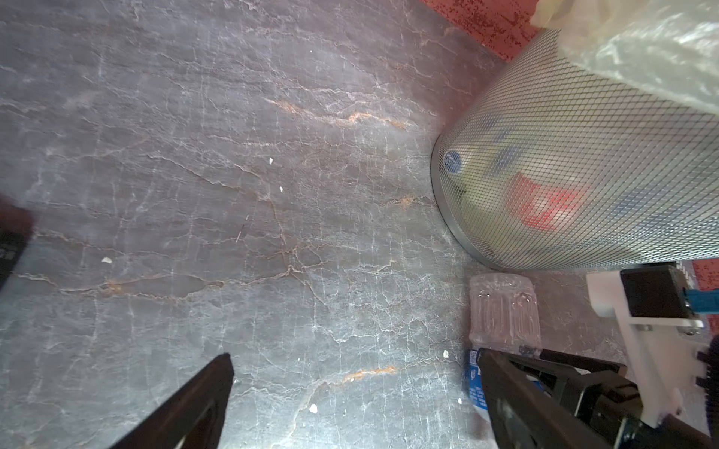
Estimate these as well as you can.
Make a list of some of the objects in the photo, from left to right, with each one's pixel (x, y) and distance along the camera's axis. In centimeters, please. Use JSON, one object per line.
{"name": "clear plastic bottle", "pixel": [504, 316], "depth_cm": 27.3}
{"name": "mesh metal trash bin", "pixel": [558, 164], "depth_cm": 20.4}

